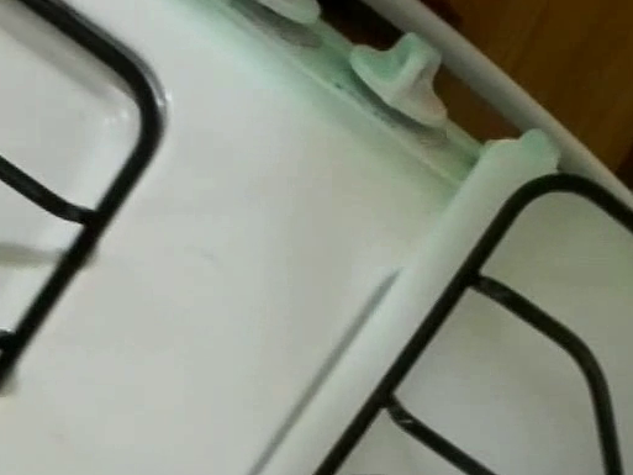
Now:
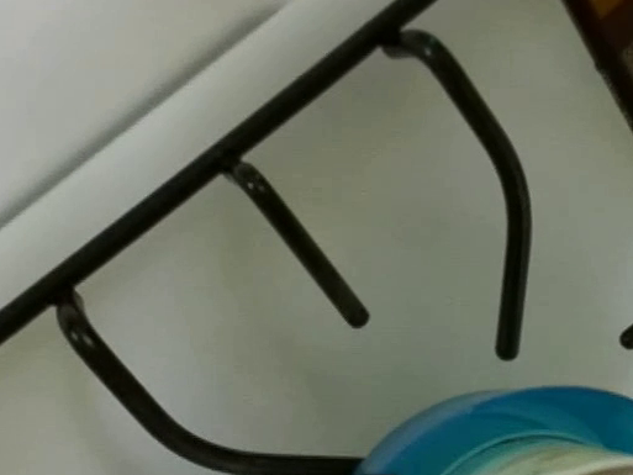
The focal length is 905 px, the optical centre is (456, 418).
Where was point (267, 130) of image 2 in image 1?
[404, 371]
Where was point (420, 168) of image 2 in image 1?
[517, 356]
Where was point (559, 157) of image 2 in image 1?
[621, 313]
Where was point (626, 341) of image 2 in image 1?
out of view
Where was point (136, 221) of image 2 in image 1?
[332, 462]
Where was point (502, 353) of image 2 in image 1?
out of view
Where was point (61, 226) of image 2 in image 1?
out of view
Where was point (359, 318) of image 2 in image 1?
out of view
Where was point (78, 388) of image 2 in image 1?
out of view
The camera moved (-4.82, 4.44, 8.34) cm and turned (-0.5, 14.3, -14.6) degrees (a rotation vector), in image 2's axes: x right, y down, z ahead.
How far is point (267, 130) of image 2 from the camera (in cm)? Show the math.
Same point in image 1: (404, 371)
Lens distortion: small
Without the rotation = (404, 371) rotated by (0.5, -14.3, 14.6) degrees = (187, 319)
Disparity in y = 319 - 130 = 189 px
Pixels from centre = 319 - 418 = -99 px
Depth = (focal length · move down - pixels from centre · move ahead) / disparity = (905 · 4.44 - (-99) · 8.34) / 189 = (4018.2 - (-825.66)) / 189 = 4843.86 / 189 = 25.6 cm
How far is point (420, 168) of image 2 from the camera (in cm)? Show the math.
Same point in image 1: (517, 356)
Lens distortion: small
Without the rotation = (517, 356) rotated by (0.5, -14.3, 14.6) degrees = (307, 336)
Disparity in y = 336 - 168 = 168 px
Pixels from centre = 336 - 418 = -82 px
Depth = (focal length · move down - pixels from centre · move ahead) / disparity = (905 · 4.44 - (-82) · 8.34) / 168 = (4018.2 - (-683.88)) / 168 = 4702.08 / 168 = 28.0 cm
